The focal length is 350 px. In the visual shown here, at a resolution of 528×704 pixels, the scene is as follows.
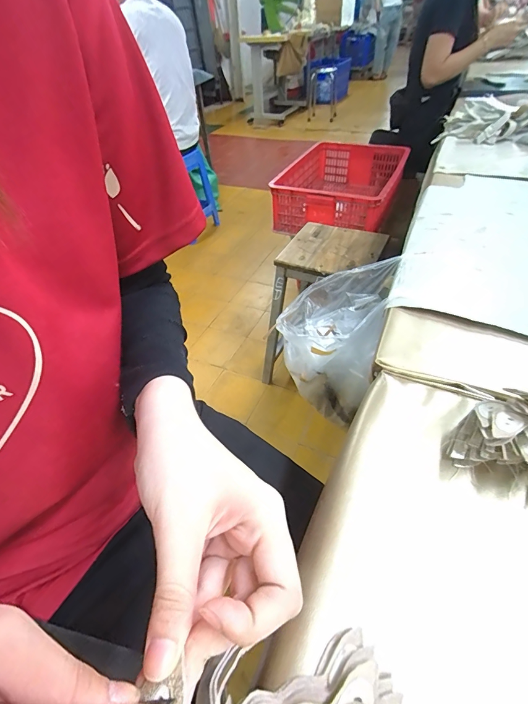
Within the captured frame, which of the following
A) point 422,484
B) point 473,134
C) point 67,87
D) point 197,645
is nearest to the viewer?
point 197,645

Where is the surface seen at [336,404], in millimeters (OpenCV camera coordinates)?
(137, 100, 661)

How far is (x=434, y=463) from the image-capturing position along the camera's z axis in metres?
0.329

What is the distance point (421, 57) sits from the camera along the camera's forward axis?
120.4cm

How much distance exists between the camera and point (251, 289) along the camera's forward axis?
1672mm

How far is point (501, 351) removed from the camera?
406mm

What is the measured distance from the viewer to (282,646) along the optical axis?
0.773 ft

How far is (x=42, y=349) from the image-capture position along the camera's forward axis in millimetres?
203

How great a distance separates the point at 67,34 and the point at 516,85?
4.815ft

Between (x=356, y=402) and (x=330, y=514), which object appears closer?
(x=330, y=514)

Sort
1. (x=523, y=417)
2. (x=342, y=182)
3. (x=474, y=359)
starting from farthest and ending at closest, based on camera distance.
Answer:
(x=342, y=182) > (x=474, y=359) > (x=523, y=417)

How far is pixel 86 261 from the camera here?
225mm

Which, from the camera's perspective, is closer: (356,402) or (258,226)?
(356,402)

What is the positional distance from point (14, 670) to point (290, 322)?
1.743 ft

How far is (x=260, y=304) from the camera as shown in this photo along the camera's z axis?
62.11 inches

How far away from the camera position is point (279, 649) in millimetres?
235

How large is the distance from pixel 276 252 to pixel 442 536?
5.284 feet

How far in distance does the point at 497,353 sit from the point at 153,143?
418 mm

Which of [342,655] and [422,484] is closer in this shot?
[342,655]

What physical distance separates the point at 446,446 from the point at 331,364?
1.002ft

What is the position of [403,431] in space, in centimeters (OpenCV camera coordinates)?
(13.7, 7.8, 34.2)

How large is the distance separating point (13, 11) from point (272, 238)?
1785mm

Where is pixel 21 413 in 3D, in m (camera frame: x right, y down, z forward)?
(-0.149, 0.038, 0.214)
